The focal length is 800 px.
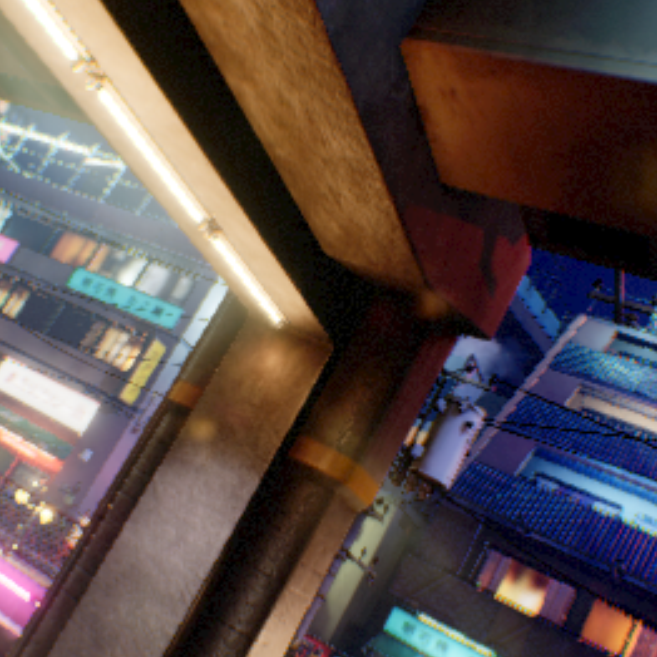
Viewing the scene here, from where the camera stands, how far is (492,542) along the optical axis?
22.8 m

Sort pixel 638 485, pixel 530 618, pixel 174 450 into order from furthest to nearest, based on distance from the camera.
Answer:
pixel 638 485 → pixel 530 618 → pixel 174 450

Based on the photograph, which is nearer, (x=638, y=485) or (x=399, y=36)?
(x=399, y=36)

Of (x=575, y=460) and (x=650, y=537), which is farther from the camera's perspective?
(x=575, y=460)

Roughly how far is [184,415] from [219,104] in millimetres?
5551

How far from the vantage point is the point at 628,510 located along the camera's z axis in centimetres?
2386

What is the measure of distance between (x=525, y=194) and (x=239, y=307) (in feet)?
17.6

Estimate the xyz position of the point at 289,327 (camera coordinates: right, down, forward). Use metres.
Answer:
(-0.58, 0.01, 11.48)

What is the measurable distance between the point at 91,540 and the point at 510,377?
50986mm

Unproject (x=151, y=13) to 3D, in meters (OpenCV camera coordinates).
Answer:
(-1.44, -2.53, 6.61)

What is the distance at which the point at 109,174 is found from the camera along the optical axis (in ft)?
225

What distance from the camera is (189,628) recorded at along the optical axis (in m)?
10.2

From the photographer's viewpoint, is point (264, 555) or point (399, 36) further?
point (264, 555)

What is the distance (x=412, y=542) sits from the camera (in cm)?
2766

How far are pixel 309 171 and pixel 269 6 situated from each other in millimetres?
2268

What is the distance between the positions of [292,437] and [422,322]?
2.47 meters

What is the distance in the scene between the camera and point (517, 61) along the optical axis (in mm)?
6772

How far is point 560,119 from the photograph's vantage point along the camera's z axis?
712 centimetres

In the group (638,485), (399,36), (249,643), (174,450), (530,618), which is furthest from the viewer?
(638,485)

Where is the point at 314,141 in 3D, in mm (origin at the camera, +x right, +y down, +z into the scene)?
(-147, -1757, 7763)

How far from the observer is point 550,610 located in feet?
71.7

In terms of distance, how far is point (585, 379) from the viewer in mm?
27205

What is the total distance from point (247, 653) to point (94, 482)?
1891cm
